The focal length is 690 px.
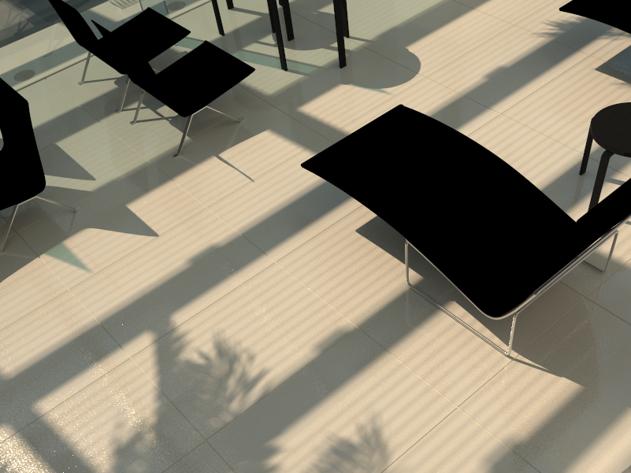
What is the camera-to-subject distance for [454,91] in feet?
19.4

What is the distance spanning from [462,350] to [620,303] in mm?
1019

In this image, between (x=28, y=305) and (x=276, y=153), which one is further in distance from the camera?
(x=276, y=153)

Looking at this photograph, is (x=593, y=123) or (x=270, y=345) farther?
(x=593, y=123)

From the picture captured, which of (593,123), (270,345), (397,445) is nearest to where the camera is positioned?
(397,445)

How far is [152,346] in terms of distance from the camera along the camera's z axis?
4.23 metres

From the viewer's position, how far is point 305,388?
3.86 metres

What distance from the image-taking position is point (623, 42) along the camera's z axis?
6.16 metres

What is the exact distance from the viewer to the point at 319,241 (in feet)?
15.6

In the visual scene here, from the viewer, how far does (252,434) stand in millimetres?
3671

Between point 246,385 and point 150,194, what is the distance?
6.66 feet

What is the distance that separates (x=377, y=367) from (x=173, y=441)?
1224mm

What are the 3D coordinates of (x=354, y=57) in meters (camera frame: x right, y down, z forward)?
(0.36, -1.57, 6.48)

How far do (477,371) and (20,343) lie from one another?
2.84 m

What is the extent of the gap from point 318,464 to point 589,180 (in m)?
2.86

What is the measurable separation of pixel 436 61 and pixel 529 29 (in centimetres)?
96

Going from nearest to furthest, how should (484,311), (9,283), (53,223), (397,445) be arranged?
(397,445), (484,311), (9,283), (53,223)

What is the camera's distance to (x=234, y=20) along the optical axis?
724 cm

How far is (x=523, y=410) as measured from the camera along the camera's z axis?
3572 millimetres

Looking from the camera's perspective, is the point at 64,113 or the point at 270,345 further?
the point at 64,113

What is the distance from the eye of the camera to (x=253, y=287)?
4.50m

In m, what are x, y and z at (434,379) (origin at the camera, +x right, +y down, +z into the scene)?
(0.67, 0.80, 3.79)

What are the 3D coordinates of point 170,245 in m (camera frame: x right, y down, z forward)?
(-1.01, 0.08, 4.90)
